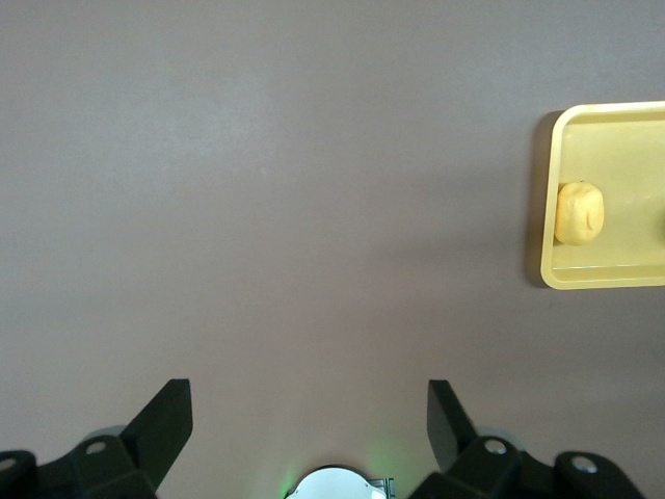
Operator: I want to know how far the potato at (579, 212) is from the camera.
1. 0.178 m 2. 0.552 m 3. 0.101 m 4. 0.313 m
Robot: 2.
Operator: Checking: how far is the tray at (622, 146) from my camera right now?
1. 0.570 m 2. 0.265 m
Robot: 1.
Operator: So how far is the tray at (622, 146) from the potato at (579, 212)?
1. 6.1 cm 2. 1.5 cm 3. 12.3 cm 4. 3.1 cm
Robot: 3.
